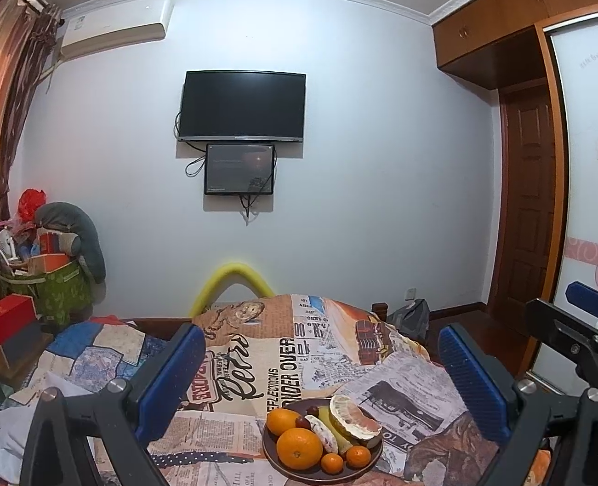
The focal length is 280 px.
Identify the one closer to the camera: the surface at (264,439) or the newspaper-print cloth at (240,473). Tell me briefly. the newspaper-print cloth at (240,473)
